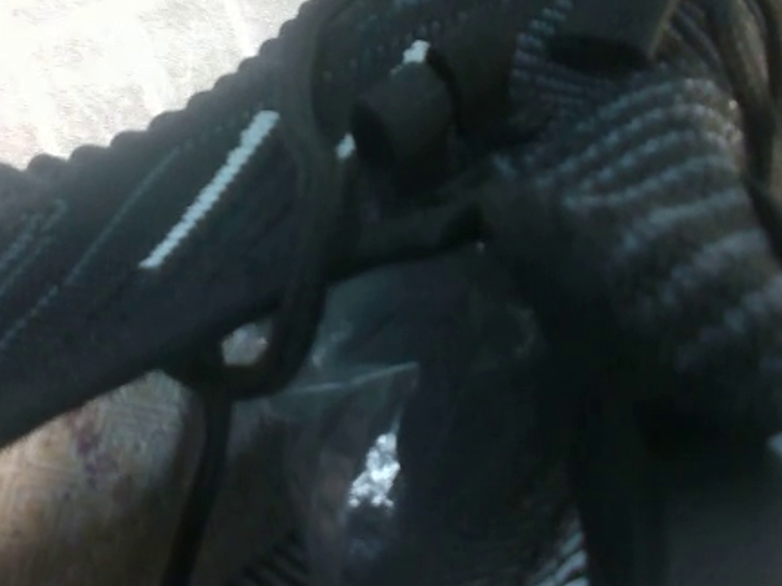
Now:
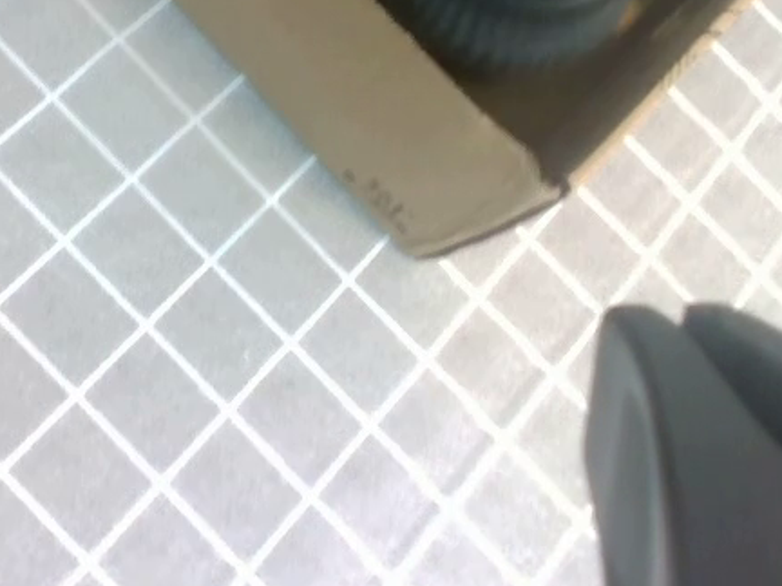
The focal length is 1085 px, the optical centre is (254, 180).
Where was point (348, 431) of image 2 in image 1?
out of view
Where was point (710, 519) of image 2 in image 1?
on the gripper
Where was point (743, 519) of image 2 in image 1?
on the gripper
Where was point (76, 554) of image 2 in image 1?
out of view
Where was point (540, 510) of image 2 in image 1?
out of view
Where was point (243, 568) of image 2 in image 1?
out of view
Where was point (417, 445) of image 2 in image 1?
out of view
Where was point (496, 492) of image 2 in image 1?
out of view
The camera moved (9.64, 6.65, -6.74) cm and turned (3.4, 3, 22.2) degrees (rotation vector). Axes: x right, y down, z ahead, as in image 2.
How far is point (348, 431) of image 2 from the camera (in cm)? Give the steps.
In image 1: out of view, so can't triangulate
Estimated depth ≈ 45.6 cm
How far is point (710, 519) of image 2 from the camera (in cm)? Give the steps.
In image 1: it moves with the camera, so can't triangulate
Estimated depth ≈ 8.0 cm
